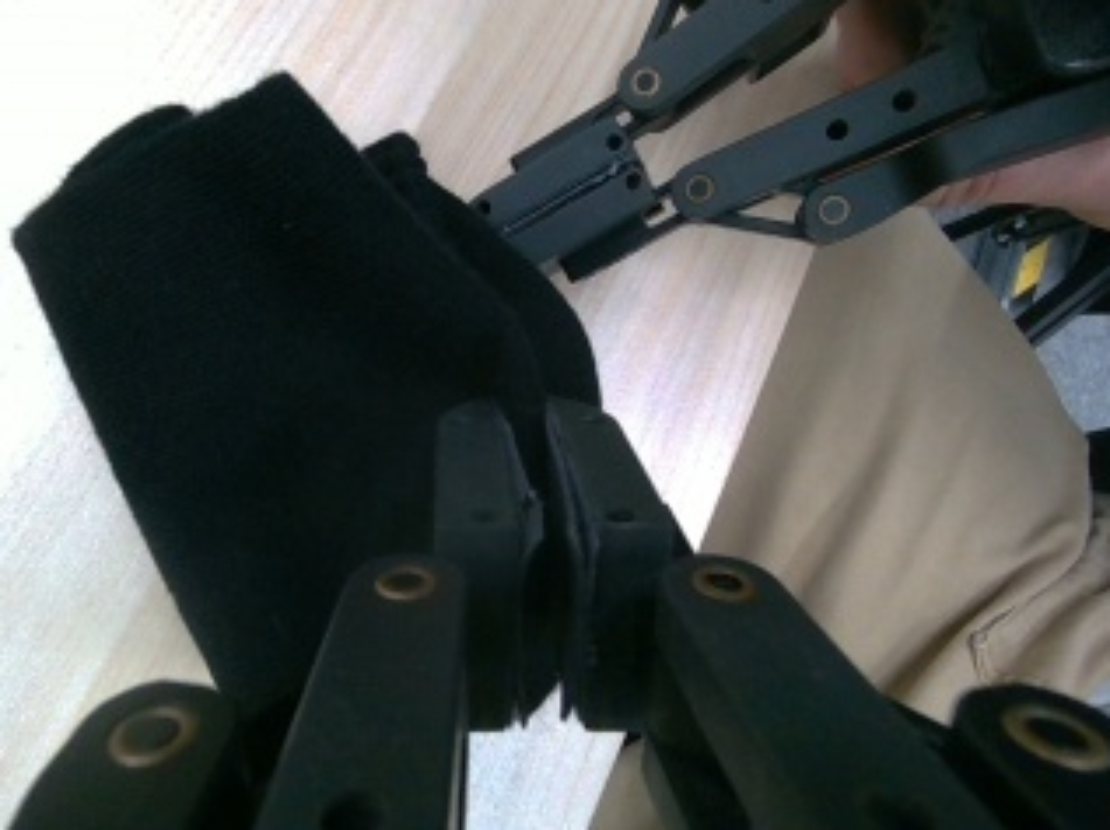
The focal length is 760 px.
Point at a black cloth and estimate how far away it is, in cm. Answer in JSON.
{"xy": [292, 299], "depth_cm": 11.3}
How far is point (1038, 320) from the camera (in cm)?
88.7
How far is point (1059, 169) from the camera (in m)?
0.138
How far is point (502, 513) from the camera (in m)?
0.080
